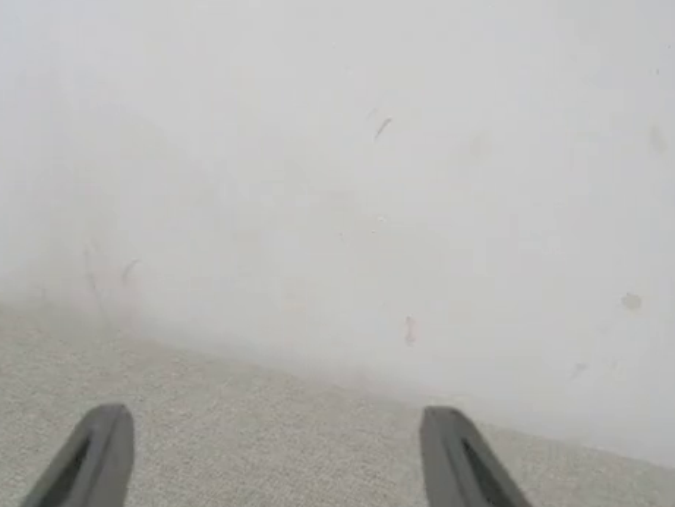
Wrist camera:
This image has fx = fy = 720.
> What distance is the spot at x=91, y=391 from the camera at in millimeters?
355 mm
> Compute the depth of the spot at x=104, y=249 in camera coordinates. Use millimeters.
564 mm
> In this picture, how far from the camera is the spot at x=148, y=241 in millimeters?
543 mm
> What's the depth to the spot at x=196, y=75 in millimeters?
484 mm
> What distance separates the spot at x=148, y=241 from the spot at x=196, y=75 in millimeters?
129 mm
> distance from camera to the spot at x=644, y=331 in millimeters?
415 mm
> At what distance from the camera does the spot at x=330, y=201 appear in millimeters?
471 mm
